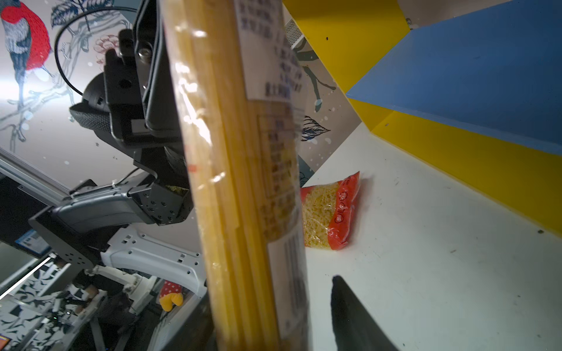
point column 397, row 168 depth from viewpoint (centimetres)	43.3
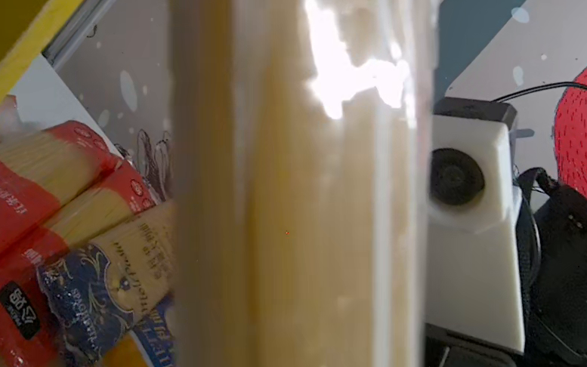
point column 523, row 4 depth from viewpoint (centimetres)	66.7
